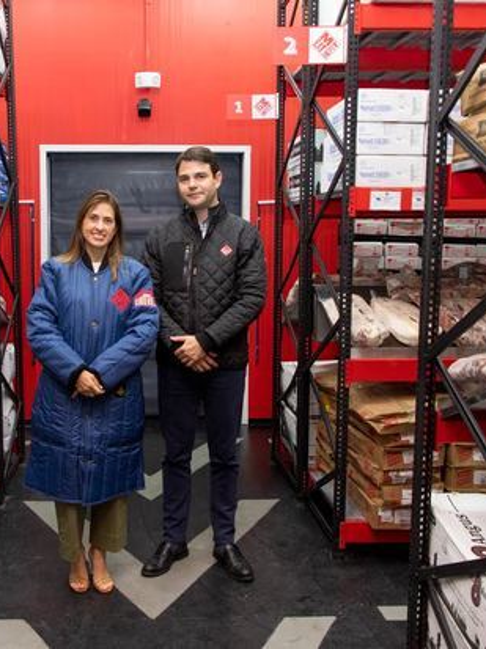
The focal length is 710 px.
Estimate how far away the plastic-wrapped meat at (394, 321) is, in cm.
317.1
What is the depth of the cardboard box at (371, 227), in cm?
455.9
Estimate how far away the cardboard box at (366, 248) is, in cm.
447.7
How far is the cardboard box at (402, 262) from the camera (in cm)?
439.5
